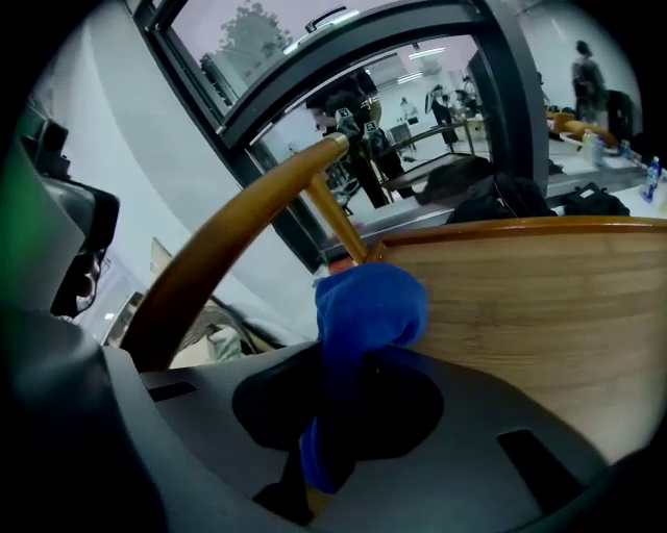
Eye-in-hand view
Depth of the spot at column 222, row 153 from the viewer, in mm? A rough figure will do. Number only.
389
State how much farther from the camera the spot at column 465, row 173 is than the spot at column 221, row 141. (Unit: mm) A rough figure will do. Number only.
85
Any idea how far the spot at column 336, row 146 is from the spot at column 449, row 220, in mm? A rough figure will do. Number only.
470
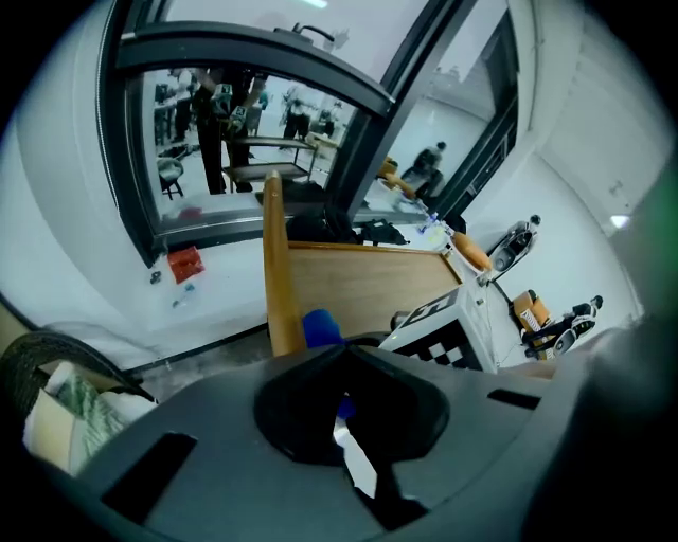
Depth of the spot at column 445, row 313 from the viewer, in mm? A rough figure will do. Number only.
91
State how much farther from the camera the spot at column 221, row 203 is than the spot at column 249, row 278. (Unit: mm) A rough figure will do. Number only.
167
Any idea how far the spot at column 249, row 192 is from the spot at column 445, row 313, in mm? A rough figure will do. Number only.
1132
